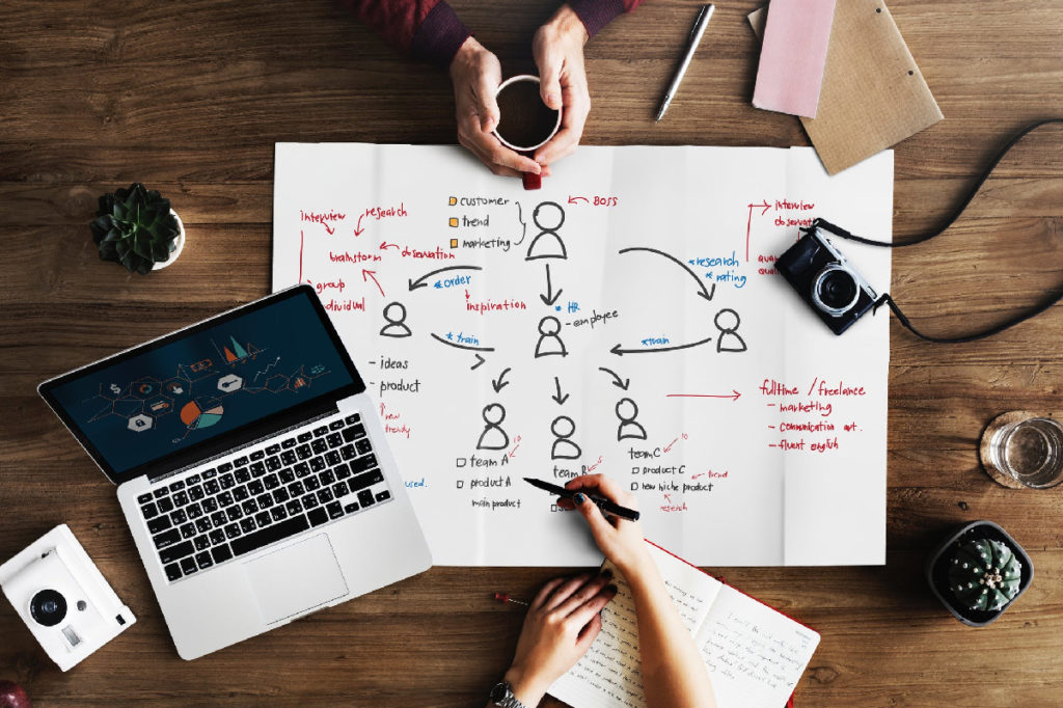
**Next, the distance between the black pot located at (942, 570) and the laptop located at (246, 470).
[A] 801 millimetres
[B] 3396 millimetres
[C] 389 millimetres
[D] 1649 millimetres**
[A]

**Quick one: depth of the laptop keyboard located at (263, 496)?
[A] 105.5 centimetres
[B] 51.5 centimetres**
[A]

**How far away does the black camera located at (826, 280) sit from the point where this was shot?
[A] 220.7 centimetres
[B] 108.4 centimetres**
[B]

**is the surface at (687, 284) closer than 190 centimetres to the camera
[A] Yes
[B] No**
[A]

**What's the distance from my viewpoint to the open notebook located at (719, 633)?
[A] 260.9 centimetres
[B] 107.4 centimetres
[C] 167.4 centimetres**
[B]

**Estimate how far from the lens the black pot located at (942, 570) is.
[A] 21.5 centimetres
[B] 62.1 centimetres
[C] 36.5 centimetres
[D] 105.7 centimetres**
[D]

